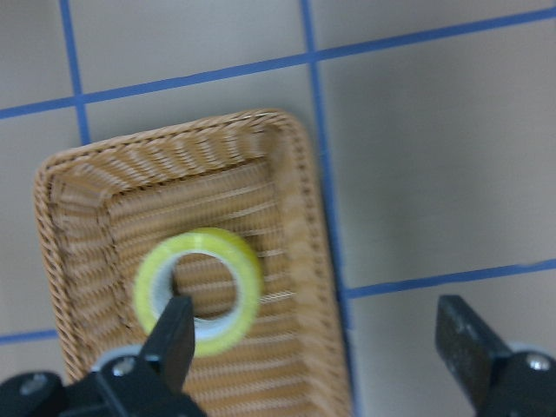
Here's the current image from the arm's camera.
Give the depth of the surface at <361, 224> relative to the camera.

430 mm

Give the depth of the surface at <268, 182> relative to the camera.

410 mm

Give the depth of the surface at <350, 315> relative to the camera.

431 mm

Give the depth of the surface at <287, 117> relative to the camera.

343 mm

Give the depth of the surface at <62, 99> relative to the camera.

429 mm

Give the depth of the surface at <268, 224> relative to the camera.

415 mm

